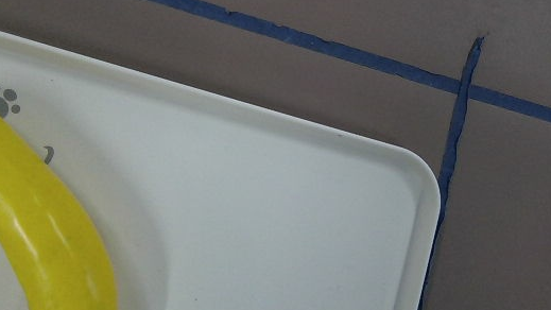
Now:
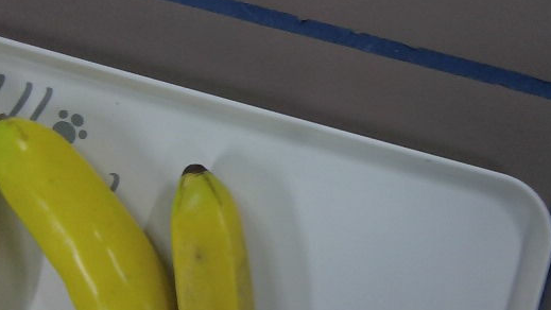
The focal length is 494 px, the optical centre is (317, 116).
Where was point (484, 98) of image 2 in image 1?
[384, 84]
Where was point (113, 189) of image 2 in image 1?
[46, 161]
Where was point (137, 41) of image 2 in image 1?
[72, 23]
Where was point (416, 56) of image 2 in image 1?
[329, 48]
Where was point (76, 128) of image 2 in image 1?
[9, 103]
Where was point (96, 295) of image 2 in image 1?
[35, 256]
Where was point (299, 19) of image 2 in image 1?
[228, 11]
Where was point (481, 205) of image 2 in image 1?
[381, 173]
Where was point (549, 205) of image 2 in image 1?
[437, 174]
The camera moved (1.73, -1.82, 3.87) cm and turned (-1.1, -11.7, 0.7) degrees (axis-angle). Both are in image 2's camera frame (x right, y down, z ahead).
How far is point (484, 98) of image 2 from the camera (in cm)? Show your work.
In image 1: (384, 84)
Lens distortion: small
Without the rotation = (384, 84) rotated by (1.1, 11.7, -0.7) degrees = (491, 71)
Parallax in y = 71 − 98 = -27 px
Pixels from centre = 71 − 116 = -45 px
Depth = (focal length × move down − pixels from centre × move ahead) / parallax = (494 × (-1.82) − (-45) × 3.87) / (-27) = (-899.08 − (-174.15)) / (-27) = -724.93 / (-27) = 26.8 cm
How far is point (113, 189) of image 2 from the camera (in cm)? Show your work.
In image 1: (46, 161)
Lens distortion: small
Without the rotation = (46, 161) rotated by (1.1, 11.7, -0.7) degrees = (166, 151)
Parallax in x = 166 − 113 = 53 px
Pixels from centre = 166 − 317 = -151 px
Depth = (focal length × move right − pixels from centre × move ahead) / parallax = (494 × 1.73 − (-151) × 3.87) / 53 = (854.62 − (-584.37)) / 53 = 1438.99 / 53 = 27.2 cm
